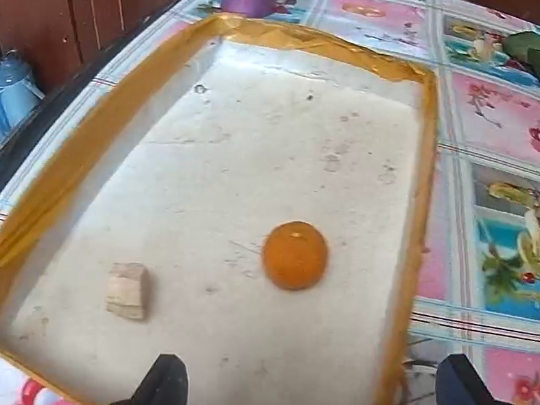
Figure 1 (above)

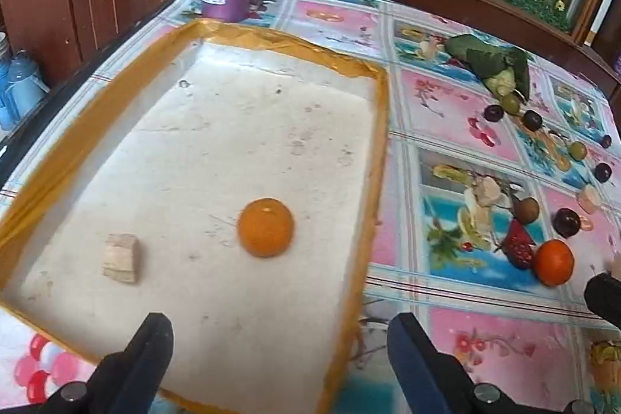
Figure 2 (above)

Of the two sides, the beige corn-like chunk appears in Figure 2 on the left.
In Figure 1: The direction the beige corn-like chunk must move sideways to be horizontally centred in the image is right.
